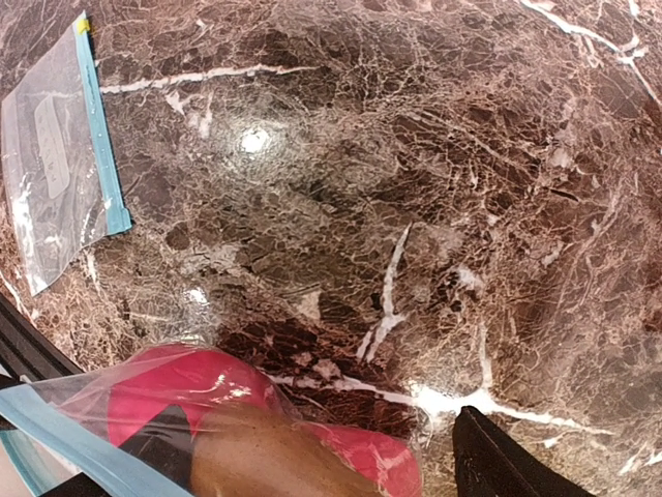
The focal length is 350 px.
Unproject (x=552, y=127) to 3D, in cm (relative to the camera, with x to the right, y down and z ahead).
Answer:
(11.9, -6.3, 14.9)

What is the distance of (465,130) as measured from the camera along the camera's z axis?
0.159 metres

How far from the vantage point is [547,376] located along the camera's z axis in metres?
0.154

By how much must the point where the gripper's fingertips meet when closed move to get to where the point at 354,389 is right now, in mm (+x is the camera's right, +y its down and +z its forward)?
(17, 21, 81)

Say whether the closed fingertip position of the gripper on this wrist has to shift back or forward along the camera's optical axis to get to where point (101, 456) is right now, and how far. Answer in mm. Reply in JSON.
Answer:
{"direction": "back", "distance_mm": 33}

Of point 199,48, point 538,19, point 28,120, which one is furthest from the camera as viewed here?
point 28,120

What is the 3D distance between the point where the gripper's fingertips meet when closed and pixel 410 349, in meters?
0.087

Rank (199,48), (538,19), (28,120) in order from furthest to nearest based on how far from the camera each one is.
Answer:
(28,120) > (199,48) > (538,19)

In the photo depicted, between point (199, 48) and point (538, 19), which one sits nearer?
point (538, 19)

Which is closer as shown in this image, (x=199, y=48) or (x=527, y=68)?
(x=527, y=68)

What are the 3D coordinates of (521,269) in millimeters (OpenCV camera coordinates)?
(99, 10, 156)

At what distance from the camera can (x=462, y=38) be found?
6.13 inches

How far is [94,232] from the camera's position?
0.201 meters

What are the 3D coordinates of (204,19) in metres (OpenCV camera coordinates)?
(-0.074, -0.146, 0.184)

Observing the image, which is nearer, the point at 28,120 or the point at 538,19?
the point at 538,19

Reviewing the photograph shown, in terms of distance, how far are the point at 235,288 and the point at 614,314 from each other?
0.210 meters

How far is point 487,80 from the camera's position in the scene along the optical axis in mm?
155

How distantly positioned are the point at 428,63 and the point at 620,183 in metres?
0.123

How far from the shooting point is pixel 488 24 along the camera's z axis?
0.152 meters

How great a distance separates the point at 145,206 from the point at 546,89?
0.237 meters

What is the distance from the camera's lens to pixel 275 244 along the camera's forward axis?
180 millimetres

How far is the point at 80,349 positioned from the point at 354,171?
22.8 centimetres

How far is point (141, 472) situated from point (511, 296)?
0.167 m

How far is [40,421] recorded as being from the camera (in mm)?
64

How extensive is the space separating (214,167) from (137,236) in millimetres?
67

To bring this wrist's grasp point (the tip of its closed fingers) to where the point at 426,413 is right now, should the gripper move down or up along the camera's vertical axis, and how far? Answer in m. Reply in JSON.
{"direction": "down", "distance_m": 0.034}

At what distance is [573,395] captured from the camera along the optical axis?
0.151 metres
